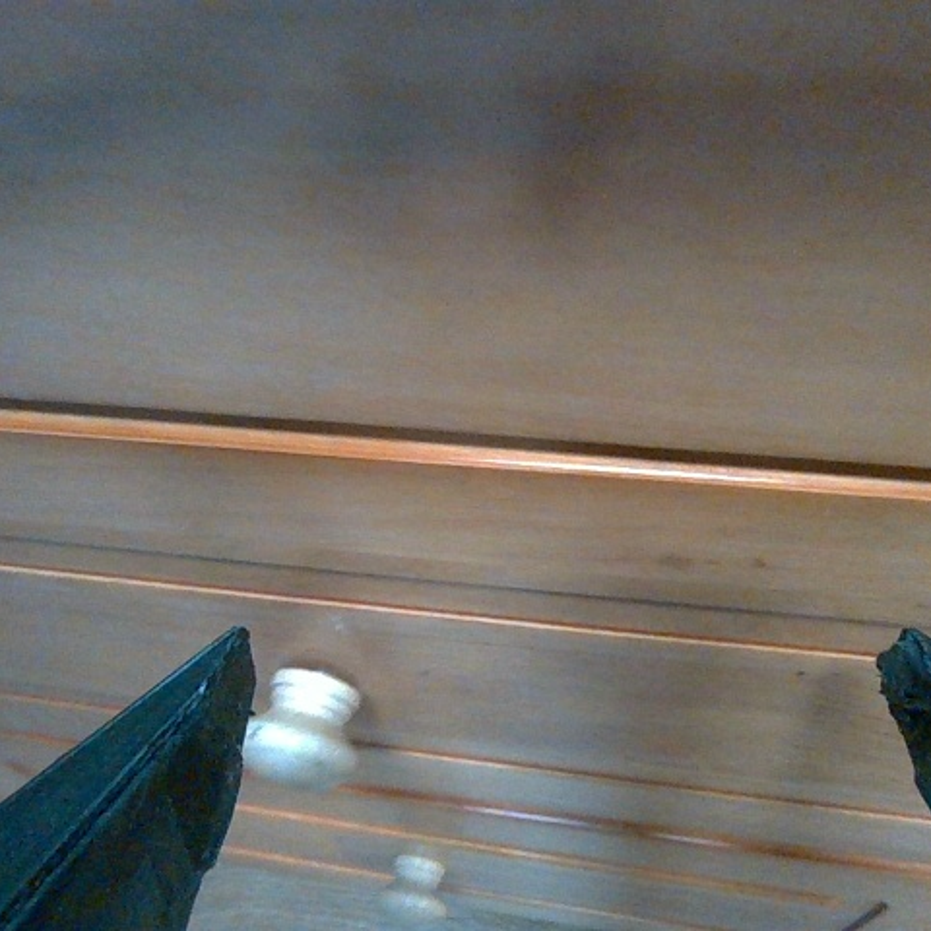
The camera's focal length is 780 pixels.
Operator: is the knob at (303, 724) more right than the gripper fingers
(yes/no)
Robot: No
